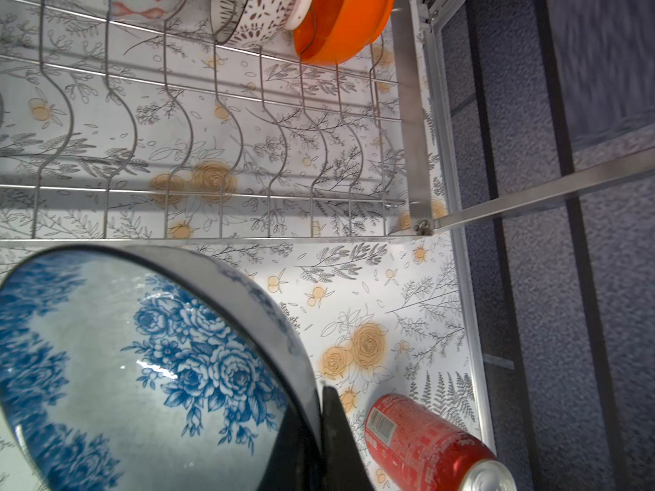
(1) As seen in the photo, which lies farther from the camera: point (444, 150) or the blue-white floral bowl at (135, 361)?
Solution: point (444, 150)
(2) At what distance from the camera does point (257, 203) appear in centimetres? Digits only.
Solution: 27.0
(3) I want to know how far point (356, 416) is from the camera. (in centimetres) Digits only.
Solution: 28.5
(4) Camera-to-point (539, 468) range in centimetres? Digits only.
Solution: 36.1
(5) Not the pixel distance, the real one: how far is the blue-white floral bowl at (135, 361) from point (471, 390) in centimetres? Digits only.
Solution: 37.1
